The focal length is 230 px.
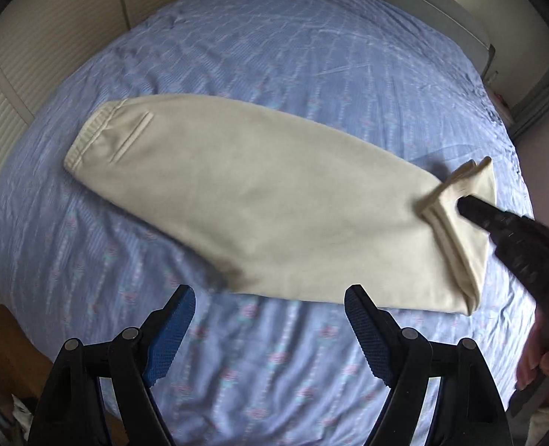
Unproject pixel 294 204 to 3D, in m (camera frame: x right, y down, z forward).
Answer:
(0.026, -0.024, 0.300)

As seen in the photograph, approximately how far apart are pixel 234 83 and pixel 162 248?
1.016ft

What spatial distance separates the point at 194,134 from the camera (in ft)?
1.003

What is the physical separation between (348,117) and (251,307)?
0.349 meters

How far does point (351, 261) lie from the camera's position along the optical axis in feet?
0.943

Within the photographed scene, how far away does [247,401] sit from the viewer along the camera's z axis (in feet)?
0.748

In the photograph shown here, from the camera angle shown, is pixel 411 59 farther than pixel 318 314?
Yes

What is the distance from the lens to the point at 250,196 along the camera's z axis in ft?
0.959

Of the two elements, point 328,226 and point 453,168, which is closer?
point 328,226

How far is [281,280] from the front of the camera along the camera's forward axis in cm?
26.1

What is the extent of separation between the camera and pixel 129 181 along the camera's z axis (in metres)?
0.266

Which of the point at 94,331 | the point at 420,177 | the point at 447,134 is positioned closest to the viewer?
the point at 94,331

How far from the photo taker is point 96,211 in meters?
0.269

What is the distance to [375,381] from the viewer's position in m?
0.249

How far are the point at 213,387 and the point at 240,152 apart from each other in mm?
317

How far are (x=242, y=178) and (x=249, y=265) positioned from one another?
0.375ft

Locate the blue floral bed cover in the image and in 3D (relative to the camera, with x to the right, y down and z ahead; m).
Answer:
(272,60), at (-0.002, -0.340, 0.397)

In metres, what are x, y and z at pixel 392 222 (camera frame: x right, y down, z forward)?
(0.177, -0.002, 0.314)
